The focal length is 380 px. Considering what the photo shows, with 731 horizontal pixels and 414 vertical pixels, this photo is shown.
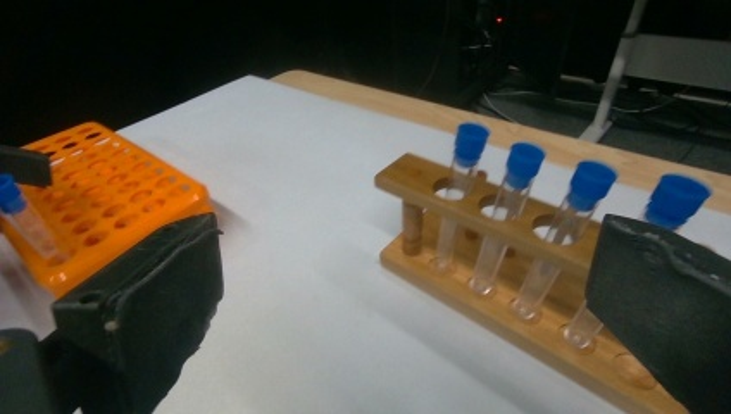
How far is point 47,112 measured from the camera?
2.938 feet

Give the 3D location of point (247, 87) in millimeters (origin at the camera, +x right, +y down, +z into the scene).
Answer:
(-191, -194, 608)

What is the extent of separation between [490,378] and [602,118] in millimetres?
1624

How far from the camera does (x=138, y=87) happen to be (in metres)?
1.06

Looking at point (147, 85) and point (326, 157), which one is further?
point (147, 85)

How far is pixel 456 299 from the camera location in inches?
9.71

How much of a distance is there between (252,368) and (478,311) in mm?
147

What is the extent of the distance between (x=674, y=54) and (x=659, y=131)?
35.6cm

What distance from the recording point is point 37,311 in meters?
0.28

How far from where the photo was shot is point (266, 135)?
0.47m

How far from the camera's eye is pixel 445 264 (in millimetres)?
255

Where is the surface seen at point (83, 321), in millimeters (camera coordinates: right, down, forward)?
(-40, 16, 53)

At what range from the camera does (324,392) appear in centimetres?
21.8

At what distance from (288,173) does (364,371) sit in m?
0.24

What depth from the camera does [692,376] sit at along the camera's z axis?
6.2cm

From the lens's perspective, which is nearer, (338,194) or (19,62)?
(338,194)

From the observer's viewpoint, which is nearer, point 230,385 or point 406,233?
point 230,385
